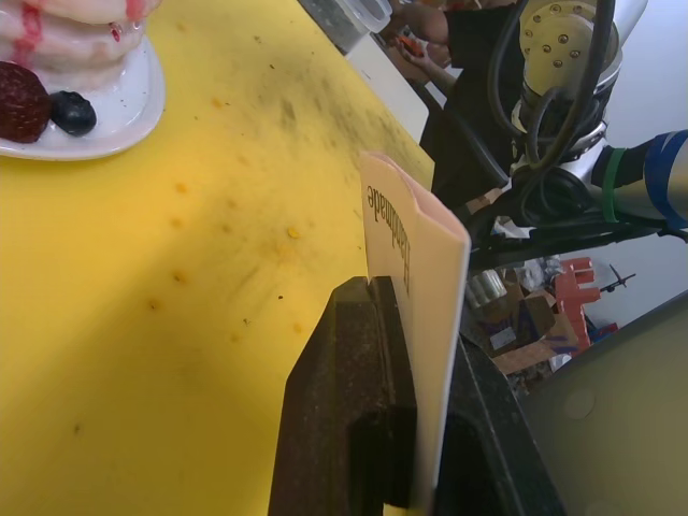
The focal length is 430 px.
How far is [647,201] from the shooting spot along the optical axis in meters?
0.303

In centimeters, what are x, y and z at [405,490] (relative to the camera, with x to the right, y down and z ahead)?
(0.9, 3.4, 6.2)

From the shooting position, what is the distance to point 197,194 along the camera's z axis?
6.88 inches

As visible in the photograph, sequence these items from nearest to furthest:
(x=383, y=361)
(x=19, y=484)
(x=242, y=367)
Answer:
(x=383, y=361) < (x=19, y=484) < (x=242, y=367)

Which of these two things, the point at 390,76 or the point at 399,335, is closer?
the point at 399,335

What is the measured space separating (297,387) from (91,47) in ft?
0.424

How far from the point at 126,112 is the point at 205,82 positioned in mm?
76

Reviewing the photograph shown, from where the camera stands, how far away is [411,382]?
0.061 metres

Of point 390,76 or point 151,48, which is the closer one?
point 151,48

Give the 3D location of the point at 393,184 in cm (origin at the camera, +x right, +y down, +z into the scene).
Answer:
(0.9, -1.4, 7.5)

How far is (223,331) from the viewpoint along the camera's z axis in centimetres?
15.0

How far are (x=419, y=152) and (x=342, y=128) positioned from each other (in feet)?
0.451

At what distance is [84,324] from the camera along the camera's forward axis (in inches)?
4.64

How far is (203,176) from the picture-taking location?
18.3cm

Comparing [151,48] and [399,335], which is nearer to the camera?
[399,335]

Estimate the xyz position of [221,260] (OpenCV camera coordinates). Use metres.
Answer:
(-0.049, 0.000, 0.166)

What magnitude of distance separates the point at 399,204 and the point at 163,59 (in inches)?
7.30

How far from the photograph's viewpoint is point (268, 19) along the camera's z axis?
0.314 meters

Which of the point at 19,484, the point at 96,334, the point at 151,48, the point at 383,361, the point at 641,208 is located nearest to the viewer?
the point at 383,361

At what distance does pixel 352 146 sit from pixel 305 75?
6.5 centimetres

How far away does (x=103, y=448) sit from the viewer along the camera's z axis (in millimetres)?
109

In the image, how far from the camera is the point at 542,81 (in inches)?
10.94

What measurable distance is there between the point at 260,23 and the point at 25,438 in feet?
0.971
